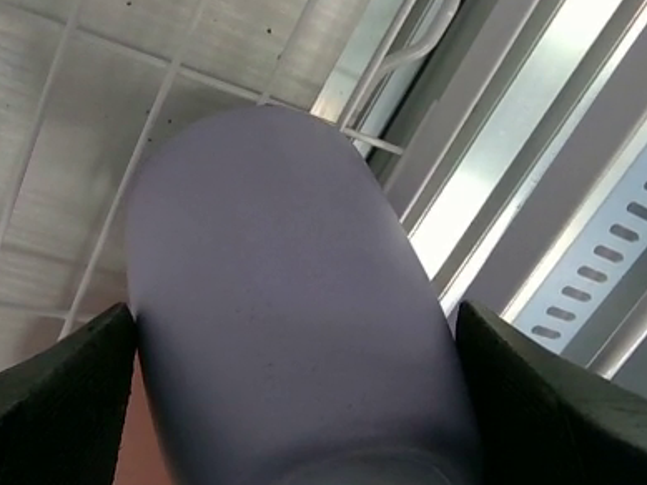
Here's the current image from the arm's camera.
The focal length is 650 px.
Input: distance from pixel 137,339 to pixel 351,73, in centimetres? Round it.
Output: 11 centimetres
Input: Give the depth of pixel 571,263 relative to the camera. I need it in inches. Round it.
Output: 11 inches
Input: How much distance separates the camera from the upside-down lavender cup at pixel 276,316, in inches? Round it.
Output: 4 inches
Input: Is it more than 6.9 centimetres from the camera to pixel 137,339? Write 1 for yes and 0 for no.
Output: 1
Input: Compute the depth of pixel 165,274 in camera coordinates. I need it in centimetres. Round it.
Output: 13 centimetres
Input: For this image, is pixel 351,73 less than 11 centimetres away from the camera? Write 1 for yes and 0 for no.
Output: 0
